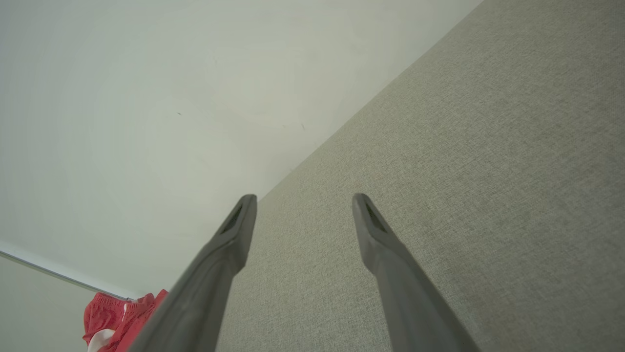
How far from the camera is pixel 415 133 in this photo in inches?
9.77

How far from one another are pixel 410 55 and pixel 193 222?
2.517ft

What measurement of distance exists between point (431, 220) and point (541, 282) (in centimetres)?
7.1

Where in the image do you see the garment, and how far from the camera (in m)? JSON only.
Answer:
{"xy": [116, 318], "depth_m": 0.447}

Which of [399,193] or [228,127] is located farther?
[228,127]

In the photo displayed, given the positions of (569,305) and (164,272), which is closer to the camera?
(569,305)

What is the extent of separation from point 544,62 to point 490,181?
118mm

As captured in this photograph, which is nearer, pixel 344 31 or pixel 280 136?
pixel 344 31

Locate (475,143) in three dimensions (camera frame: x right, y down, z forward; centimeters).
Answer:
(13.2, -2.5, 18.9)

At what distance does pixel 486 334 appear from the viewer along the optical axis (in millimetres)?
125

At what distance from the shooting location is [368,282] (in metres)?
0.189

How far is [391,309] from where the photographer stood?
6.8 cm

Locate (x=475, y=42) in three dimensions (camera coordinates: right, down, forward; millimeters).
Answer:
(192, -153, 270)

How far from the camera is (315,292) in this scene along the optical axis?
222 millimetres

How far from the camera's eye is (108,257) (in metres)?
0.872

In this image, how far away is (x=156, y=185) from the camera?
0.686 m

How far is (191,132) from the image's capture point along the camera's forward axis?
23.49 inches
